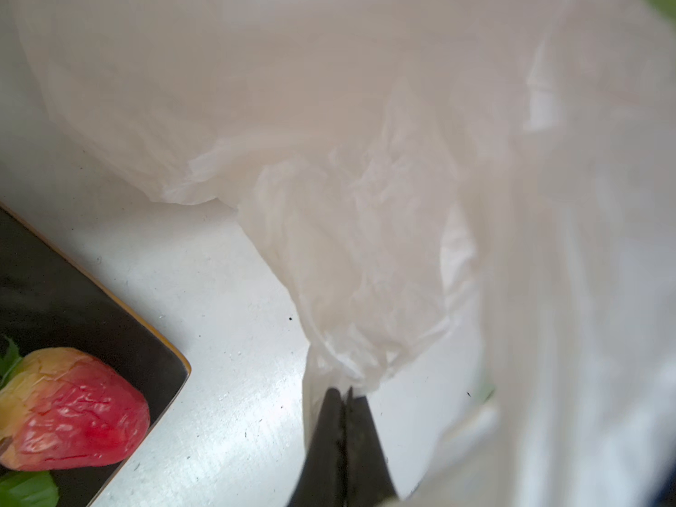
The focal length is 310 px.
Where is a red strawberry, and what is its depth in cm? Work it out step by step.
Position in the image: (72, 412)
Edge pixels: (10, 379), (112, 463)
Span in pixels = √((112 − 10)² + (463 − 379)²) = 132 px
Real span ≈ 6.6 cm
Distance from the camera = focal length × real span ÷ span in pixels = 310 × 6.6 ÷ 132 = 15.5 cm
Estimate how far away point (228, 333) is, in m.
0.244
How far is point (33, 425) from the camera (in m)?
0.144
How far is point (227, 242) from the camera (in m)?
0.251
